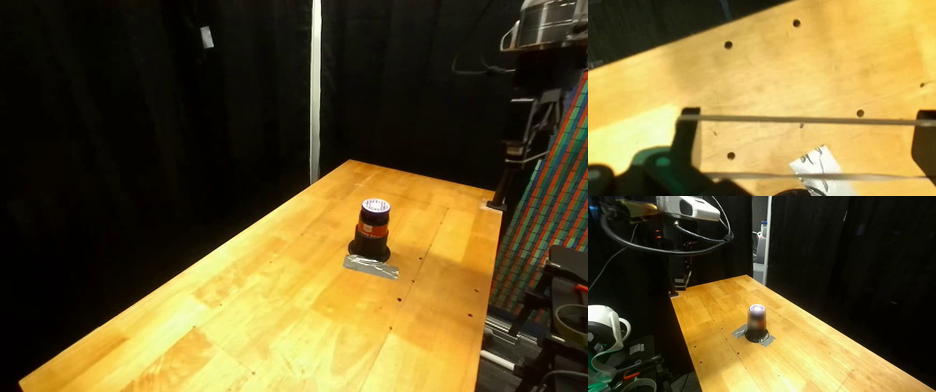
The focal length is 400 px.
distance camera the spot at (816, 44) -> approximately 46.1 cm
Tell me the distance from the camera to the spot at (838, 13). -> approximately 45.4 cm
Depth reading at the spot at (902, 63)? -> approximately 47.6 cm
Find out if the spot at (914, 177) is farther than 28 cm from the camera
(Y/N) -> Y
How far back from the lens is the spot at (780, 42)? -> approximately 45.7 cm
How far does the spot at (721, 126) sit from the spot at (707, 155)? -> approximately 4.0 cm
